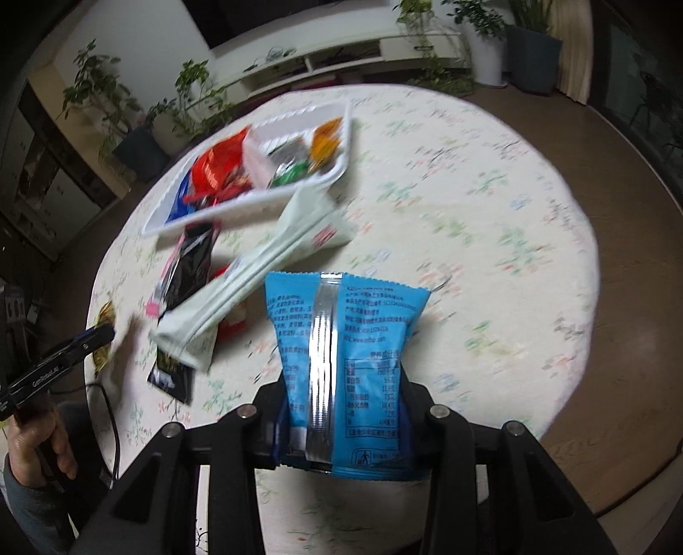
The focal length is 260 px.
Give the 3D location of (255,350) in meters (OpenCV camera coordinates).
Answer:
(-0.060, 0.038, 0.174)

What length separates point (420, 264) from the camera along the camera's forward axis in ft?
0.566

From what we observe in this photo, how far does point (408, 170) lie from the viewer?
220 millimetres

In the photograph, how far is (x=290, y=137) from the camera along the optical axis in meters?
0.312

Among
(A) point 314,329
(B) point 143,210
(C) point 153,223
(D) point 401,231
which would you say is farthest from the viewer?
(B) point 143,210

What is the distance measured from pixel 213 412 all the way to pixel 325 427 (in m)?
0.124

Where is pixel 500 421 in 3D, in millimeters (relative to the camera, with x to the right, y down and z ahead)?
(88, 70, 113)

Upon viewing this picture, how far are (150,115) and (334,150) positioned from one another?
225.6 cm

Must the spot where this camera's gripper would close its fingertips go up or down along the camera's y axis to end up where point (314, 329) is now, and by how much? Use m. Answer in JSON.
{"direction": "up", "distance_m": 0.024}

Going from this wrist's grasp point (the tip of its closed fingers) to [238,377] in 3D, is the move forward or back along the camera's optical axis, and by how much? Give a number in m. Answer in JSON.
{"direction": "forward", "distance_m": 0.039}

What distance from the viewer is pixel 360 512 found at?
0.347 ft

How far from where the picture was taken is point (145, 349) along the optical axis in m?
0.209

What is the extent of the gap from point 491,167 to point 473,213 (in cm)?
7.2

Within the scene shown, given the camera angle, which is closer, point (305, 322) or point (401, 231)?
point (305, 322)

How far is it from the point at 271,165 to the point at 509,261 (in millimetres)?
228

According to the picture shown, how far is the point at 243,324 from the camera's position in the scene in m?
0.183

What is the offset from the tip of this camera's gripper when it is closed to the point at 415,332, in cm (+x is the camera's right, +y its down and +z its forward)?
(4.3, -1.4, 2.2)

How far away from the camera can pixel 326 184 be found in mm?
195

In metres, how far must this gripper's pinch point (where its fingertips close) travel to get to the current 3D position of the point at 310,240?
0.085

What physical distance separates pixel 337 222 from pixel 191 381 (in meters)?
0.168

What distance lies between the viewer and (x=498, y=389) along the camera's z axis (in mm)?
122

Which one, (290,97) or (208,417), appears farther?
(290,97)

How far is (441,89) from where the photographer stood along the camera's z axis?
126.4 cm

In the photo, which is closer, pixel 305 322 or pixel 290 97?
pixel 305 322

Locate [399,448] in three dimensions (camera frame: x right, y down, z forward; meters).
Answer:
(0.019, 0.051, 0.075)

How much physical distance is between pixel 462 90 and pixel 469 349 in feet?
6.411

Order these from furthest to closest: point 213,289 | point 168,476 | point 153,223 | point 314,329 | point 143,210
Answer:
point 143,210 > point 153,223 > point 213,289 > point 314,329 > point 168,476
